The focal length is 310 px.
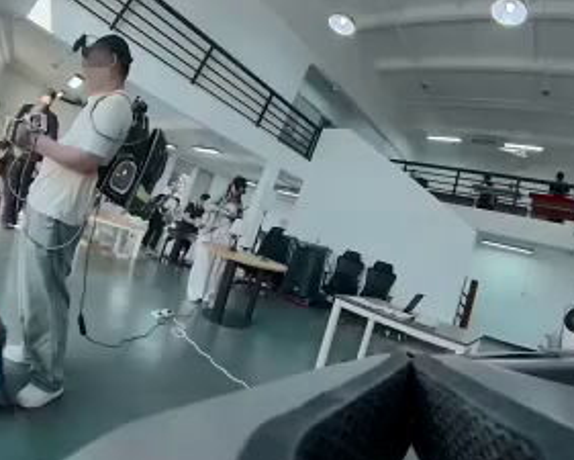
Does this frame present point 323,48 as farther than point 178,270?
Yes

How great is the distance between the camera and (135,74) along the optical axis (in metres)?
4.34

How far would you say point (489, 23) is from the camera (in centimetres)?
432.6

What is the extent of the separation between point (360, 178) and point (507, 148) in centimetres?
533.2

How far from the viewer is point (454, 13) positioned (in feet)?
14.77

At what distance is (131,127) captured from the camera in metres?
1.42

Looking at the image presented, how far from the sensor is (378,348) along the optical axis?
12.552ft

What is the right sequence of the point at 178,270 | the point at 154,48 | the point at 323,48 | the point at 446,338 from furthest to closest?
the point at 323,48 → the point at 178,270 → the point at 154,48 → the point at 446,338

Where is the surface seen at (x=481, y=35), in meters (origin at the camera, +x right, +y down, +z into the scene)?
(3.650, -4.053, 4.730)

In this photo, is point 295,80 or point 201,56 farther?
point 295,80

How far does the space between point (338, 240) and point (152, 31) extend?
4.62 meters

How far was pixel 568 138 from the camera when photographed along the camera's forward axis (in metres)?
5.82

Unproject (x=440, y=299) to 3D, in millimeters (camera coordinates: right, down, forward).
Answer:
(2339, 1153, 4423)

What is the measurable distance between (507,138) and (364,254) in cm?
634.2

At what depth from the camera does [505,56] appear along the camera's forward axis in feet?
15.92

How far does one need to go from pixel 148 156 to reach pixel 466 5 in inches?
239.20

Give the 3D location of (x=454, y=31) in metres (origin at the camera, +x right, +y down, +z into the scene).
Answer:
(3.169, -4.193, 5.013)

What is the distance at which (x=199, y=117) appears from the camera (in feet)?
17.04

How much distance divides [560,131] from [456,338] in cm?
784.9

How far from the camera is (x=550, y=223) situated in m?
4.42

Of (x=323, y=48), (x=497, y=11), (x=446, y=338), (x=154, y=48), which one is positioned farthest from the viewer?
(x=323, y=48)

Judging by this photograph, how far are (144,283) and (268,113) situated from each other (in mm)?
3897

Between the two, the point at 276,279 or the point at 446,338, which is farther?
the point at 276,279
